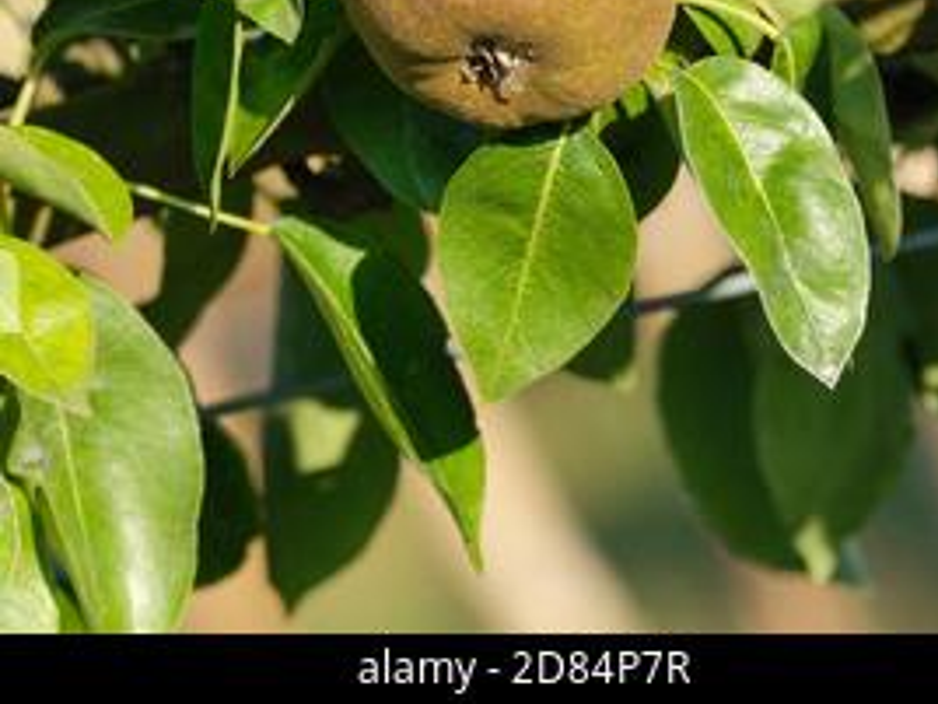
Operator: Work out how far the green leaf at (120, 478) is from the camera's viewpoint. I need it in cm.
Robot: 91.8 centimetres.
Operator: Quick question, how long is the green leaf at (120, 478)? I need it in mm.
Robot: 64 millimetres.
